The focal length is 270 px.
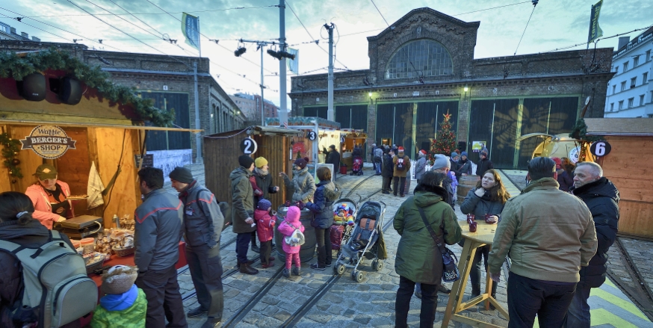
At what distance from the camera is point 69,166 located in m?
6.02

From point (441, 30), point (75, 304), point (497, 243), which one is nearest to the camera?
point (75, 304)

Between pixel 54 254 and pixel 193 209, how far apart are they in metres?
1.37

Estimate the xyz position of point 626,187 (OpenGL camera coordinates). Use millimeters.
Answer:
(7687, -594, -7000)

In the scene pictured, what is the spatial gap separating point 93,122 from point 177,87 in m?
21.6

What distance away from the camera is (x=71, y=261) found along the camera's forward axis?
225 cm

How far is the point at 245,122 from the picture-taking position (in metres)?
56.7

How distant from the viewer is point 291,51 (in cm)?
1745

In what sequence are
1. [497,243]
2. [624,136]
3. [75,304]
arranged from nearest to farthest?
[75,304] → [497,243] → [624,136]

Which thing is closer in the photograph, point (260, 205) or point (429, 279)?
point (429, 279)

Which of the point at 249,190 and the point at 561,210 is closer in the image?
the point at 561,210

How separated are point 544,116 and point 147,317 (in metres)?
25.5

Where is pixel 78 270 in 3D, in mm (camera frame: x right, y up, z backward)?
(-2078, -894, -2285)

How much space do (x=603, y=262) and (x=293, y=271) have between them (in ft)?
14.1

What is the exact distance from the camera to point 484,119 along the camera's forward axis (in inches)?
851

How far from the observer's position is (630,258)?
580cm

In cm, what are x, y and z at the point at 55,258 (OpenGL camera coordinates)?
(-214, -75, -215)

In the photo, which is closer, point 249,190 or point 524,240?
point 524,240

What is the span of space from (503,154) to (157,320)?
24425 mm

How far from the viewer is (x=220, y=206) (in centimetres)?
422

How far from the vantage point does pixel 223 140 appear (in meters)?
8.92

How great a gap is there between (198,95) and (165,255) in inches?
943

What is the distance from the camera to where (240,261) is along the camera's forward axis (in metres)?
5.11
